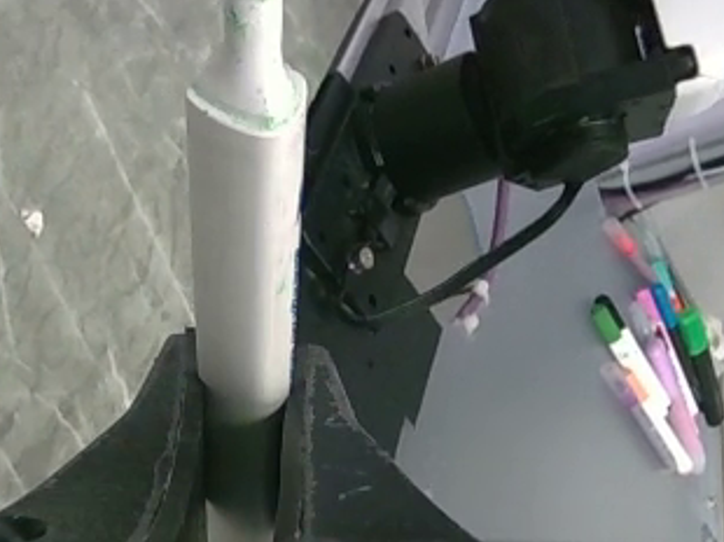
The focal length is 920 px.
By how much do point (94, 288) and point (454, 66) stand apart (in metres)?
0.208

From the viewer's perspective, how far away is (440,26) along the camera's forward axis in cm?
58.9

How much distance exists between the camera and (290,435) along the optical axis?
102 mm

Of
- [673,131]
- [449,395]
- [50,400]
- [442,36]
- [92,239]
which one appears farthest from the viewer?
[673,131]

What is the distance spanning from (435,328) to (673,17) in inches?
7.40

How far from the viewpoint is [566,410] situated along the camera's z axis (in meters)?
0.589

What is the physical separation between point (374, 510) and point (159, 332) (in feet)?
0.814

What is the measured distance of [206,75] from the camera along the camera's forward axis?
0.295 ft

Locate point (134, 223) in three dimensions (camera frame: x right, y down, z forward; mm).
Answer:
(-81, -17, 322)

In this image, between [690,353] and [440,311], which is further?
[690,353]

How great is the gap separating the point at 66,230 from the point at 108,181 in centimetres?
2.9

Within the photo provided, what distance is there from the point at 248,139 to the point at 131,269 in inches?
9.27

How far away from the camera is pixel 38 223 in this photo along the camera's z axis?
0.941 feet

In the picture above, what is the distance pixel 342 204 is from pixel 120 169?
0.122 meters

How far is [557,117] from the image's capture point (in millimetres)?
373

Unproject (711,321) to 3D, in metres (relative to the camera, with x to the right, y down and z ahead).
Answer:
(0.334, 0.048, 0.902)

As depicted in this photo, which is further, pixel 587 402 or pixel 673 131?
pixel 673 131

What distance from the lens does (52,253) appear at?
11.35 inches

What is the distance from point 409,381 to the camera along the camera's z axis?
1.437ft

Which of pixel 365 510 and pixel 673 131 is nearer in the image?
pixel 365 510

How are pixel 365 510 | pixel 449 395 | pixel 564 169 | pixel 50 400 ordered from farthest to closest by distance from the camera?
pixel 449 395
pixel 564 169
pixel 50 400
pixel 365 510

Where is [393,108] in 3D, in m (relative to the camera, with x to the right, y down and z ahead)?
(0.015, -0.077, 0.437)

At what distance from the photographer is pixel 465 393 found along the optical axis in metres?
0.484
